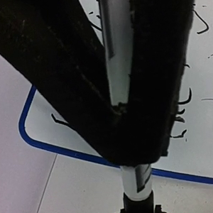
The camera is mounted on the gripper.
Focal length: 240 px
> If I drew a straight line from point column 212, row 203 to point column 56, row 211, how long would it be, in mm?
393
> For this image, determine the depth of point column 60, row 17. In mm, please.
63
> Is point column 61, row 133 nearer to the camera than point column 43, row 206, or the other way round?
point column 61, row 133
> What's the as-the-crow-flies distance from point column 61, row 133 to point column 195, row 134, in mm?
127
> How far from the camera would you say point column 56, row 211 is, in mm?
524
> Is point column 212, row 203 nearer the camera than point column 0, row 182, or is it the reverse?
point column 212, row 203
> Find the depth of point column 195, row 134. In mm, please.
222
